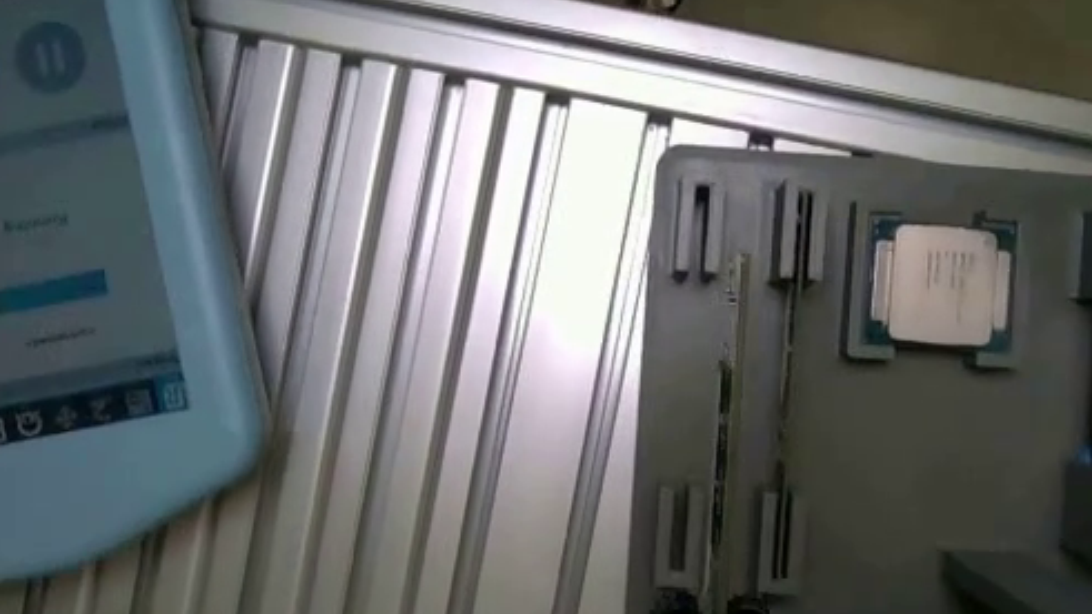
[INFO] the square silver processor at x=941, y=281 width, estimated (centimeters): 5
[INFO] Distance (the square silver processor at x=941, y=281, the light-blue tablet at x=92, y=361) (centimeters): 29
